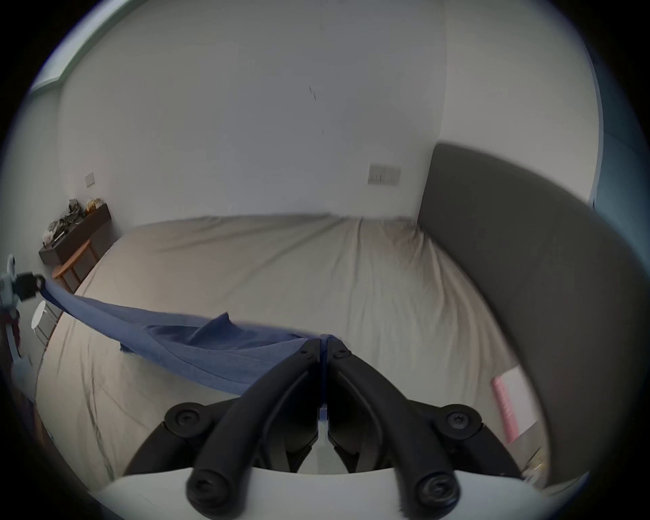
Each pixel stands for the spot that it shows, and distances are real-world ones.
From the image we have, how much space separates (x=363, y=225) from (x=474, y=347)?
2.424ft

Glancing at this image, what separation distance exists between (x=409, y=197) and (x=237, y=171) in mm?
943

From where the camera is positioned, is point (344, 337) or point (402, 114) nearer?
point (344, 337)

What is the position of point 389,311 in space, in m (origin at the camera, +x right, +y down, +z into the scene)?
(0.191, 0.150, 0.534)

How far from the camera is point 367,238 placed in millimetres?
864

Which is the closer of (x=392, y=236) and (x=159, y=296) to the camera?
(x=159, y=296)

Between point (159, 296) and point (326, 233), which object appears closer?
point (159, 296)

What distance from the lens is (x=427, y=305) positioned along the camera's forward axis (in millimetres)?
552

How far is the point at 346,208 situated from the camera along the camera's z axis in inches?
40.16

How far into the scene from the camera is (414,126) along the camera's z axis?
74.8 centimetres

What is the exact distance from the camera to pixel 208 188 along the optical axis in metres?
0.881

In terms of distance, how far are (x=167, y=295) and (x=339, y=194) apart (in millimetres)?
904

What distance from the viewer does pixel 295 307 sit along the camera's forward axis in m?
0.535

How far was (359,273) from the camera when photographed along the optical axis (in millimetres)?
666

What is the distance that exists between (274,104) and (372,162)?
555 mm

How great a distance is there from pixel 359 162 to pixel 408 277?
604 millimetres

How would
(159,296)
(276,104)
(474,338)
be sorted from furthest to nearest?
(276,104) > (159,296) > (474,338)

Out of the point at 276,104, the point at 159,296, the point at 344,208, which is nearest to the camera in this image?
the point at 159,296

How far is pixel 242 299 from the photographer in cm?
54.4

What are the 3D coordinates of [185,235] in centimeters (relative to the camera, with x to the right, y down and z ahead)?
(-72.2, -12.7, 82.3)

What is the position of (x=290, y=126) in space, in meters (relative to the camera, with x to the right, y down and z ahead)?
(-0.162, -0.622, 0.745)

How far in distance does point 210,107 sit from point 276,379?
110.8cm

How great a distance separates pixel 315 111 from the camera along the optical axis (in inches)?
27.91
